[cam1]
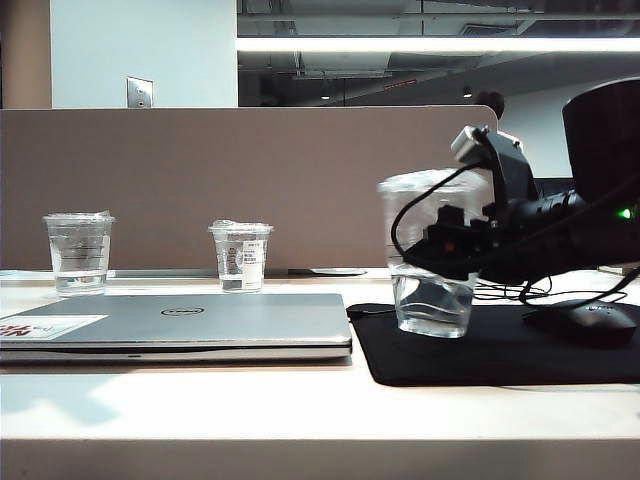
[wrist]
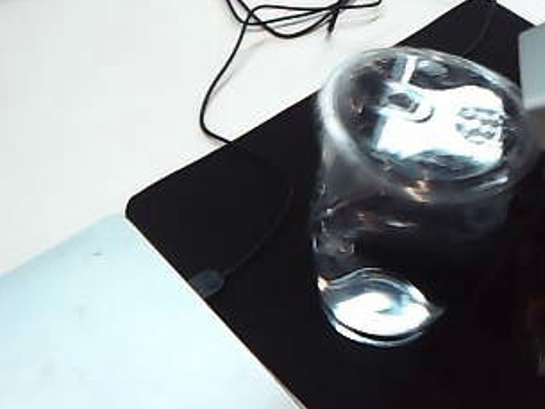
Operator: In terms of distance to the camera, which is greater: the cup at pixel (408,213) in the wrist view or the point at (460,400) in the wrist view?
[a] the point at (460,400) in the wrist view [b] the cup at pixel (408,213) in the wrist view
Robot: a
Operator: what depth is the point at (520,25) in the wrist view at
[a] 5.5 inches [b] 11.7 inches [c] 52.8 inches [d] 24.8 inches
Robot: d
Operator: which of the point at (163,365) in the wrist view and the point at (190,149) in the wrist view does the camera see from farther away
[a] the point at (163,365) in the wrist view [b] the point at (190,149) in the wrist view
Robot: b
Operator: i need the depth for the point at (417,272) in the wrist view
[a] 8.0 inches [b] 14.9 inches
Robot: b
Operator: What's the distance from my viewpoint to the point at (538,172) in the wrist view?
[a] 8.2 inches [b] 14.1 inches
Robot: b
